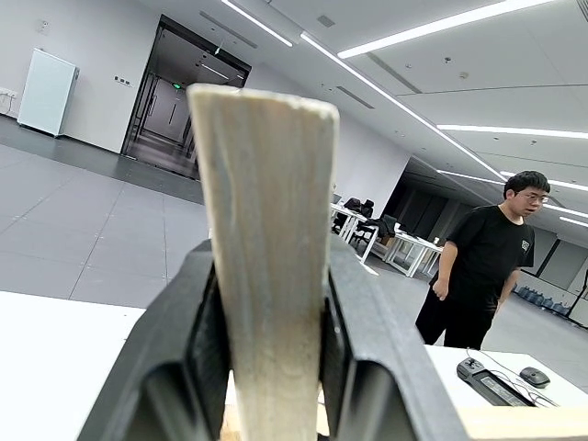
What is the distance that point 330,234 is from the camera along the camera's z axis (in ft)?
0.201

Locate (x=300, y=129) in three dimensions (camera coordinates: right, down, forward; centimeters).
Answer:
(0.3, -2.0, 5.5)

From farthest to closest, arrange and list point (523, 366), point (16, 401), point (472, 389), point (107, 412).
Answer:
point (523, 366)
point (472, 389)
point (16, 401)
point (107, 412)

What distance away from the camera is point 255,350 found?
0.067 m

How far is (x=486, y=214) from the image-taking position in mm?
1453

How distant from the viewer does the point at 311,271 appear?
0.200 ft

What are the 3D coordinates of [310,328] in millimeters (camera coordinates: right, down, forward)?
(6, 23, 65)

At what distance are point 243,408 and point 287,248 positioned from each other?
49 millimetres

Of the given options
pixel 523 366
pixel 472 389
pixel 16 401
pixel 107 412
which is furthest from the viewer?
pixel 523 366

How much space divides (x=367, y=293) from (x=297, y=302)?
0.052ft

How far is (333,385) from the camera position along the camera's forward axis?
2.42 inches

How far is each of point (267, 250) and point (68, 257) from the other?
1985mm

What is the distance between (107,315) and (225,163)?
20.66 inches

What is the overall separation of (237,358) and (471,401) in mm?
808

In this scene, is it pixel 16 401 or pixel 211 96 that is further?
pixel 16 401

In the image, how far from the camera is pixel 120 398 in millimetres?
50

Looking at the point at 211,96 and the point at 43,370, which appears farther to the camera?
the point at 43,370

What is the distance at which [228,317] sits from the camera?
0.212 feet

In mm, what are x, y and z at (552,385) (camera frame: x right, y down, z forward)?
(814, 482, 843)

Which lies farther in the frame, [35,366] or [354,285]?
[35,366]

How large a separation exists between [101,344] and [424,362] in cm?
48.3

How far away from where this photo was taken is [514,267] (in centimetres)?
141.5

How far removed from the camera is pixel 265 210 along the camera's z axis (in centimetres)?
5.9
